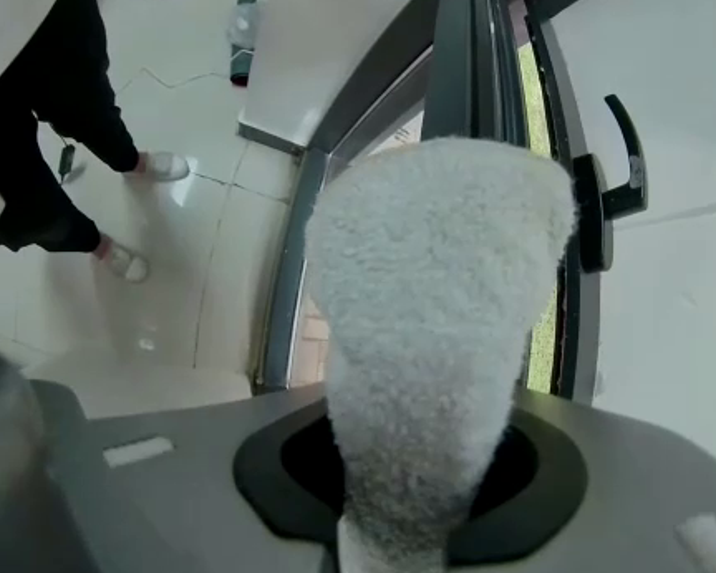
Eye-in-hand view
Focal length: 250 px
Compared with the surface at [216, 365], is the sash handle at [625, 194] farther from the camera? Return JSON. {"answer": false}
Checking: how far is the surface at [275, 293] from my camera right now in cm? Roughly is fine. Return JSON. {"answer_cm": 85}
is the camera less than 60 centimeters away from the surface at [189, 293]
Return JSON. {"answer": false}
